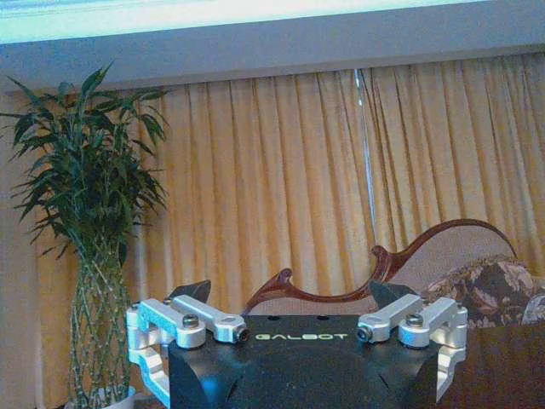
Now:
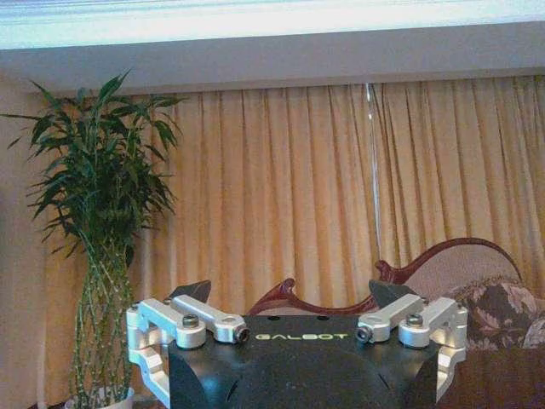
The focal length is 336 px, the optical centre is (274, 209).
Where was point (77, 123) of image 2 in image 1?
[61, 119]
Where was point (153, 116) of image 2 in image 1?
[139, 110]
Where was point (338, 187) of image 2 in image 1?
[331, 174]
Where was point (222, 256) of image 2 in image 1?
[217, 249]
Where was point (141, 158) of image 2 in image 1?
[129, 153]
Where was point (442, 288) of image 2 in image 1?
[439, 270]
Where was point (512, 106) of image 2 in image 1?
[501, 86]
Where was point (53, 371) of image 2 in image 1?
[51, 374]
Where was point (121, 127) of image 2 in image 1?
[106, 122]
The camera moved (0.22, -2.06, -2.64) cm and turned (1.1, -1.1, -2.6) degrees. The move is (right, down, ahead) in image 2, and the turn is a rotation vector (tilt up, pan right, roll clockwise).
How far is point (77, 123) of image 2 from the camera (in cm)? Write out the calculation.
In image 1: (61, 119)
Lens distortion: small
Corrected for the turn = (61, 119) rotated by (-1.1, 1.1, 2.6) degrees = (75, 118)
Parallax in y = 118 − 123 = -5 px, too small to triangulate
Depth by eye ≈ 186.9 cm
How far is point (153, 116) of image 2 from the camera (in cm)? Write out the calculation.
In image 1: (139, 110)
Lens distortion: small
Corrected for the turn = (139, 110) rotated by (-1.1, 1.1, 2.6) degrees = (152, 112)
Parallax in y = 112 − 116 = -4 px, too small to triangulate
Depth by eye ≈ 264.9 cm
